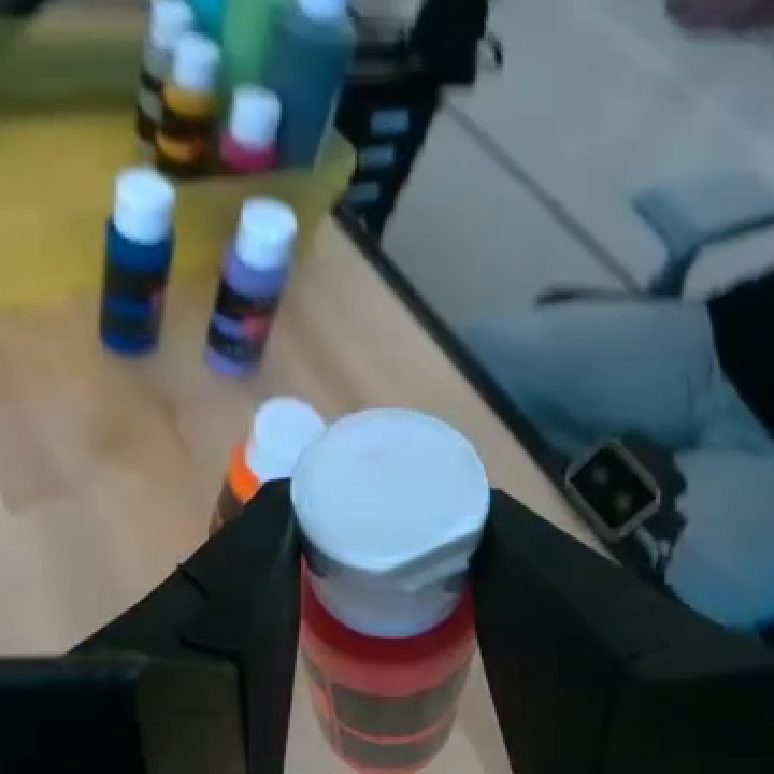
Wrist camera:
Input: If depth is the z coordinate along the optical axis, pointing away from the lens, is the depth of the white cap seen at (390, 480) lower than that of the red paint bottle seen at (256, 108)?
Output: yes
Input: Suppose the frame gets spun around a half turn. Would the white cap seen at (390, 480) then be to the right or left of the red paint bottle seen at (256, 108)?
Output: left
Input: If the white cap seen at (390, 480) and the red paint bottle seen at (256, 108) were towed in a line straight toward the camera, would the white cap seen at (390, 480) be in front?
Output: yes
Input: Suppose this picture is shown in a mirrored, selfie-style preview. Does the white cap seen at (390, 480) appear on the right or left side of the red paint bottle seen at (256, 108)?
Output: left
